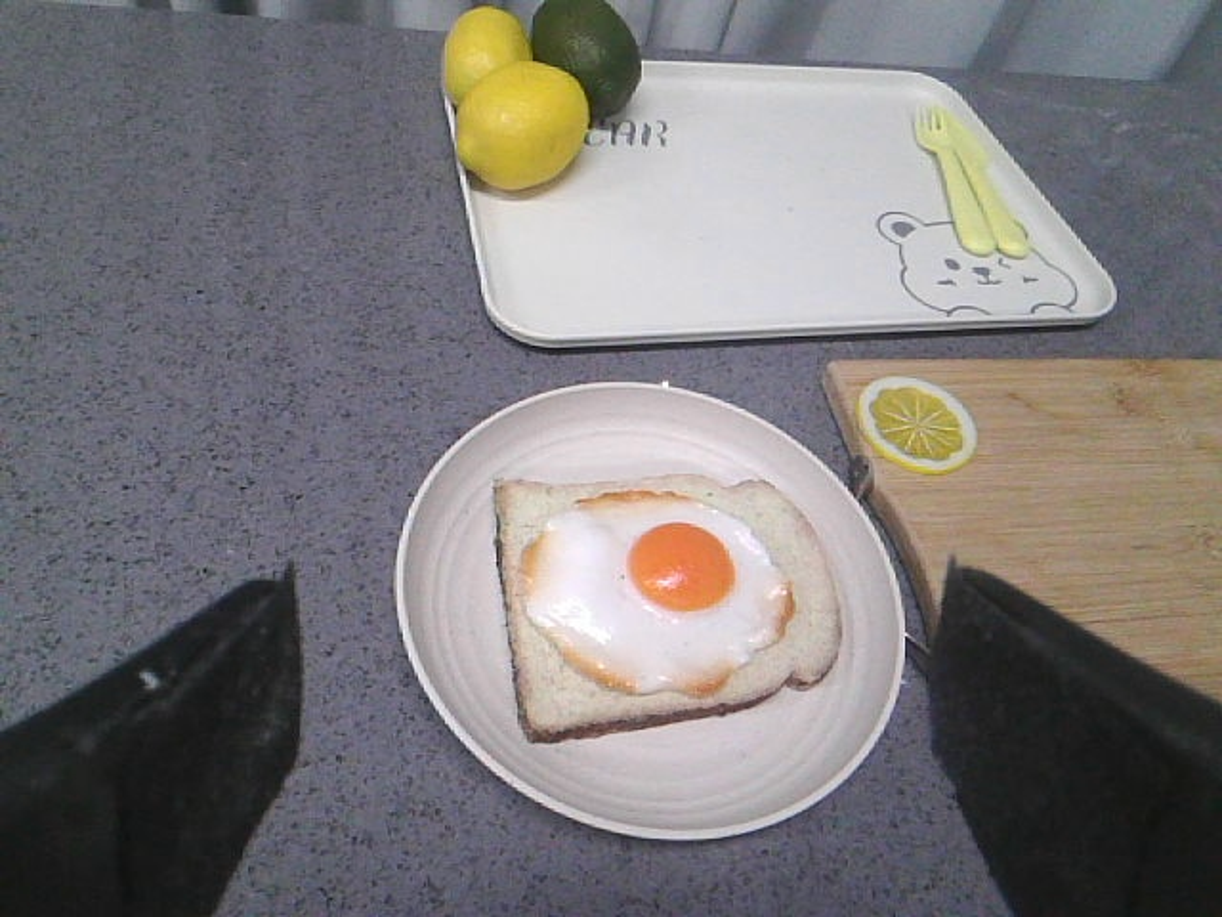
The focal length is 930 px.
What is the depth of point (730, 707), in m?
0.35
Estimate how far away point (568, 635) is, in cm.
34.5
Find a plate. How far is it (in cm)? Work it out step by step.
Pixel: (732, 774)
Opposite edges: (417, 494), (883, 727)
Apparent size = √((883 - 417)² + (727 - 494)²) = 521 px
Actual size ≈ 19.5 cm
Distance from the camera = focal length × actual size / apparent size = 930 × 19.5 / 521 = 34.8 cm
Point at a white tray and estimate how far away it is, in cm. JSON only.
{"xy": [722, 211], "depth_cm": 57.0}
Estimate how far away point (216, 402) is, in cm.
41.7
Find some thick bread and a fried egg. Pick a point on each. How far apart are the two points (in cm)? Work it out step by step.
Thick bread: at (562, 705), depth ≈ 33.3 cm
Fried egg: at (655, 591), depth ≈ 36.0 cm
Gap across the image ≈ 5.0 cm
Depth gap = 36.0 - 33.3 = 2.7 cm
Distance = √(gap across the image² + depth gap²) = √(5.0² + 2.7²) = 5.7 cm
